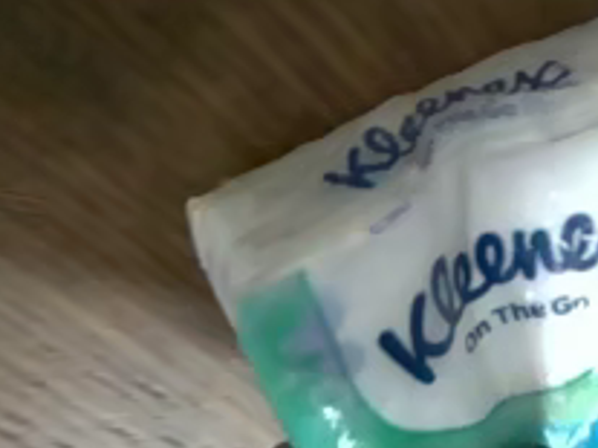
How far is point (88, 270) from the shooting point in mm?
101

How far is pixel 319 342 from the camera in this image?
0.083 m

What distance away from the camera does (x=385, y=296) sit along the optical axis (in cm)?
8.2

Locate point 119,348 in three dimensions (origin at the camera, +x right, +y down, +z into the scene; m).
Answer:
(-0.019, 0.013, 0.105)

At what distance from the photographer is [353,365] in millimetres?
84

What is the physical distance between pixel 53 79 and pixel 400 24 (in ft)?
0.115

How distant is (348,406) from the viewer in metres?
0.085

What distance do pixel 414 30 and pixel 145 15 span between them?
0.090 feet

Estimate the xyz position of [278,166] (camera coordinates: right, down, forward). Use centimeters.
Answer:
(-0.2, -0.6, 9.7)

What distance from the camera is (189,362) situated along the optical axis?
107 millimetres

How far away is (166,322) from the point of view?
10.5 cm

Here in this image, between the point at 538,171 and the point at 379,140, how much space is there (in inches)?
0.74

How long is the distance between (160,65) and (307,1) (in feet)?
0.052

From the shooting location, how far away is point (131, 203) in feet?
0.324

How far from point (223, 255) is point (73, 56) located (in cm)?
2.4

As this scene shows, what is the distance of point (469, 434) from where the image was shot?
0.283ft

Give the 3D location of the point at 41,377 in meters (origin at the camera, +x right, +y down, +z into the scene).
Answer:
(-0.027, 0.016, 0.104)
